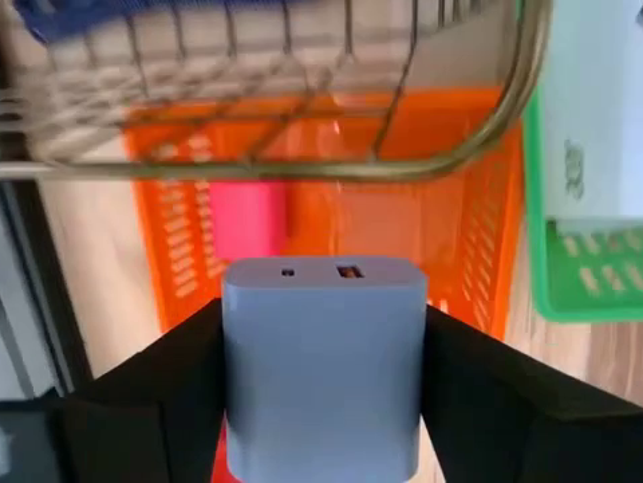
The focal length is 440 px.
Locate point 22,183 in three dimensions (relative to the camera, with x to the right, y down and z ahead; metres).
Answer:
(-0.192, -0.037, 0.261)

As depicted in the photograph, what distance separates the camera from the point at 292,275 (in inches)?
3.47

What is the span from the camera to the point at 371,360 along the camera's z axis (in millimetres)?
84

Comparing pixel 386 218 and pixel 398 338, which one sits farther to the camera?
pixel 386 218

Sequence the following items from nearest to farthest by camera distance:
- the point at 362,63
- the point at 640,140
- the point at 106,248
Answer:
1. the point at 640,140
2. the point at 362,63
3. the point at 106,248

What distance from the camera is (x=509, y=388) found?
2.73 inches

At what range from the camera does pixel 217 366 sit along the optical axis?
88 mm

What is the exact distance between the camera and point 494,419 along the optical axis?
73 millimetres

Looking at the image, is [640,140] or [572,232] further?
[572,232]

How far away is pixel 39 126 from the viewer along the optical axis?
25.2 centimetres

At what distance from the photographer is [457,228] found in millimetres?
215

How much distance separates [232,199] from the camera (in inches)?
7.89

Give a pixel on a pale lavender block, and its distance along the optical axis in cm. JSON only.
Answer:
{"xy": [323, 356], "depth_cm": 8.3}

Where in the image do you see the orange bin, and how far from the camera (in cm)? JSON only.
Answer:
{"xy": [461, 213], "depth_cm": 21.3}

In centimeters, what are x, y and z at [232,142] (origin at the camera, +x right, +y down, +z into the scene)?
(-4.6, -5.1, 22.0)

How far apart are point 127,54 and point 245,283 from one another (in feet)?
0.645

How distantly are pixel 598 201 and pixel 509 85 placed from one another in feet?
0.331

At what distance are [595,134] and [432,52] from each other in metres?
0.074

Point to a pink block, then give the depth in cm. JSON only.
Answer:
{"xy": [240, 220], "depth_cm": 20.4}

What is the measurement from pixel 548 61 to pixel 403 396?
0.409 ft
